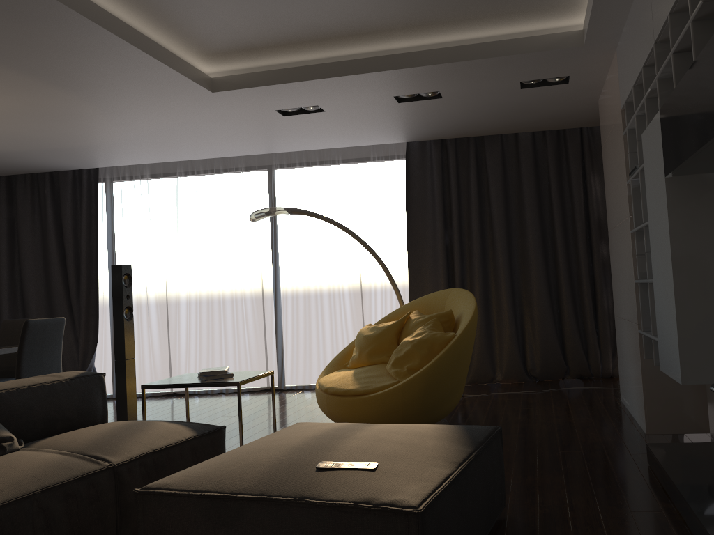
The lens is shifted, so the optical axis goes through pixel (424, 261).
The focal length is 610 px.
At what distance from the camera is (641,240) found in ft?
12.4

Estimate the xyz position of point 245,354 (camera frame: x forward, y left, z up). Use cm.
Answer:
(675, 197, -103)

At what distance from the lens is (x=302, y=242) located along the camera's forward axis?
675 cm

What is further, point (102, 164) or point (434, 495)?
point (102, 164)

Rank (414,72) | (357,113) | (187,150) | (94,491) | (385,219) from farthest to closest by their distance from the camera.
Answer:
1. (385,219)
2. (187,150)
3. (357,113)
4. (414,72)
5. (94,491)

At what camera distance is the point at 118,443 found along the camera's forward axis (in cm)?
264

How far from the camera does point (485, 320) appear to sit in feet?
20.4

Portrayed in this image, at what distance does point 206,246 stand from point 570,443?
4690mm

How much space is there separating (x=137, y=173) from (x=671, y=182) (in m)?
6.01

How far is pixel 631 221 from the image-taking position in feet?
13.0

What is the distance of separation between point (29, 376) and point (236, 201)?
304cm

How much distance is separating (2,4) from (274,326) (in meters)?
4.23

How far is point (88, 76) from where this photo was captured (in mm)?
3934

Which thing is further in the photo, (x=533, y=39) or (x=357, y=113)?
(x=357, y=113)

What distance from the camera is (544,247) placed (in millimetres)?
6191

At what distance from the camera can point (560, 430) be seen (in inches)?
164

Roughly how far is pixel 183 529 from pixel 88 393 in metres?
1.60

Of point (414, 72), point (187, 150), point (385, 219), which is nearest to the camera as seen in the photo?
point (414, 72)

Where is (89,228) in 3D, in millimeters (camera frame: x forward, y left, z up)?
(6764, 3692, 367)

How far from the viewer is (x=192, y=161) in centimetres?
686

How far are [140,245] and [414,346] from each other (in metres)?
4.22

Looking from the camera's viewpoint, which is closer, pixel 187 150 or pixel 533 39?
pixel 533 39

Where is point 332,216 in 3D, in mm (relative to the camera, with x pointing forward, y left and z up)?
(6726, 1011, 495)
